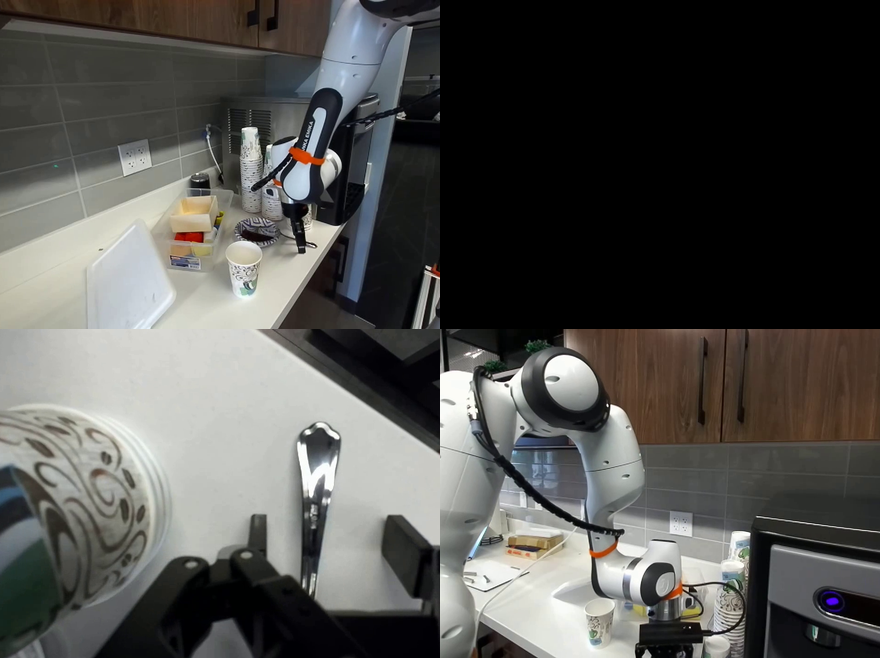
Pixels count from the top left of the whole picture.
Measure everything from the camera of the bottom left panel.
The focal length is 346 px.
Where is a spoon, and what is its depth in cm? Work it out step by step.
Position in the image: (316, 503)
Edges: (301, 576), (322, 422)
Apparent span = sqrt((322 - 301)^2 + (576 - 422)^2) = 155 px
Physical span ≈ 7.6 cm
Distance from the camera = focal length * physical span / apparent span = 346 * 7.6 / 155 = 17.0 cm
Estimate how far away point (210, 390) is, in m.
0.162
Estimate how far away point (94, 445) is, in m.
0.128
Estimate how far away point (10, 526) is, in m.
0.078
